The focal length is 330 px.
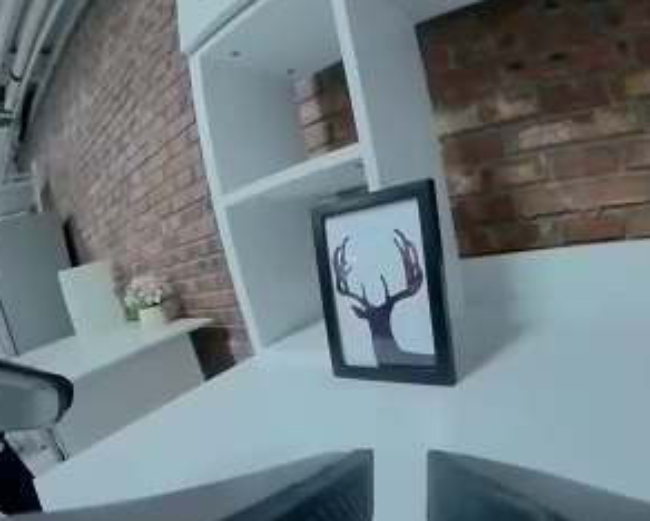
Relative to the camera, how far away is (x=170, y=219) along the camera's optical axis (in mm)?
1227

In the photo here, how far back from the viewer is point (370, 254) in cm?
35.2

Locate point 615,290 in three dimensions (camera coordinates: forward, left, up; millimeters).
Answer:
(375, -422, -38)

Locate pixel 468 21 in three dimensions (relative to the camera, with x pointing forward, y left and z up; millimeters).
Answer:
(515, -240, 450)

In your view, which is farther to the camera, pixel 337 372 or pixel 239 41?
pixel 239 41

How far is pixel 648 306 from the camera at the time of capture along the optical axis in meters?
0.30

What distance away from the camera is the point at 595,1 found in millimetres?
374

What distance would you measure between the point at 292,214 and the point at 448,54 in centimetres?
41.9

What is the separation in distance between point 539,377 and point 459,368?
8.8cm

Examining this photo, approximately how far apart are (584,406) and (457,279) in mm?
319

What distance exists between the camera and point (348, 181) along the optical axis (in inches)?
20.92

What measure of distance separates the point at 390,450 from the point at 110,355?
1005 mm

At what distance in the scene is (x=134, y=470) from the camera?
28.7 centimetres

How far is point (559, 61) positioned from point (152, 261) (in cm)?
148.7

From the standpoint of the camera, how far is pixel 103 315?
169.0 centimetres

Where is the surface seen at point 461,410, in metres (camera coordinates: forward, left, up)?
(0.252, -0.113, -0.129)

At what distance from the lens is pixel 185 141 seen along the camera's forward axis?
1085 mm

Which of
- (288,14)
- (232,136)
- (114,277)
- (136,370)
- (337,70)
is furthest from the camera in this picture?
(114,277)

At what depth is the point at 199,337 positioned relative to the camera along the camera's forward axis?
1246 mm

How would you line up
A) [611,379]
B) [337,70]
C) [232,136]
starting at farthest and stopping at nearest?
[337,70], [232,136], [611,379]

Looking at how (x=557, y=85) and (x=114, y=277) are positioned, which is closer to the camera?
(x=557, y=85)

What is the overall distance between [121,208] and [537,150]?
163.3cm

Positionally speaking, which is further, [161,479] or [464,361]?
[464,361]
